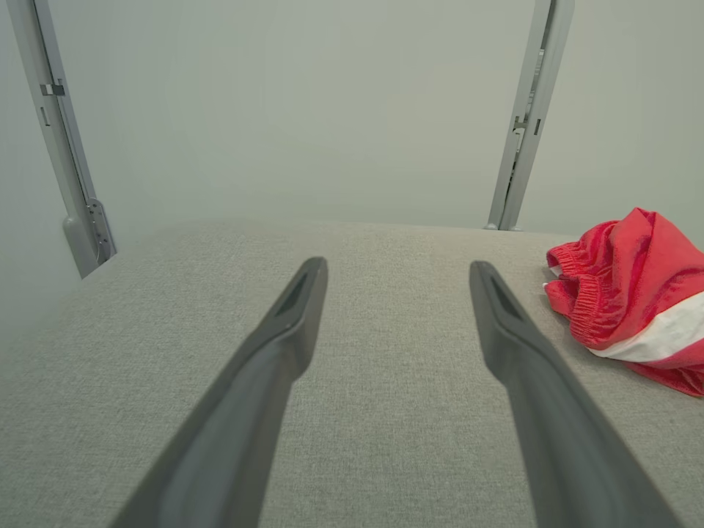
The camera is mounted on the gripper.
Of the pair the garment at pixel [658, 308] and pixel [683, 191], the one farther out is pixel [683, 191].
Depth-wise, of pixel [88, 147] and pixel [326, 55], the nearer is pixel [326, 55].
Pixel [433, 479] lies at roughly 21.2 cm from the camera.
